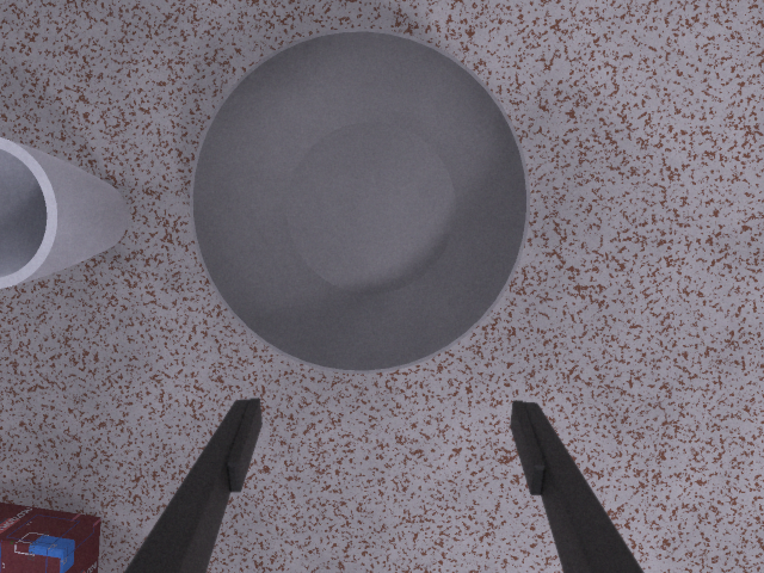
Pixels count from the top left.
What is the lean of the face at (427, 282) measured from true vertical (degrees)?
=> 47°
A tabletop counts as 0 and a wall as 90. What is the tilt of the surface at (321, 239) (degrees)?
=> 0°
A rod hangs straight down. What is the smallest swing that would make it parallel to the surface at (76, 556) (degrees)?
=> 0°
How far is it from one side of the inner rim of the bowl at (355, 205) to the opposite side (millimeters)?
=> 132 mm
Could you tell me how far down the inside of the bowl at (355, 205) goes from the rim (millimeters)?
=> 52 mm
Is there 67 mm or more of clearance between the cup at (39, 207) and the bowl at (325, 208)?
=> no
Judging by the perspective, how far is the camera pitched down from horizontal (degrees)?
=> 82°
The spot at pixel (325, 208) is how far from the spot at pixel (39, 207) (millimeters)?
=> 136 mm
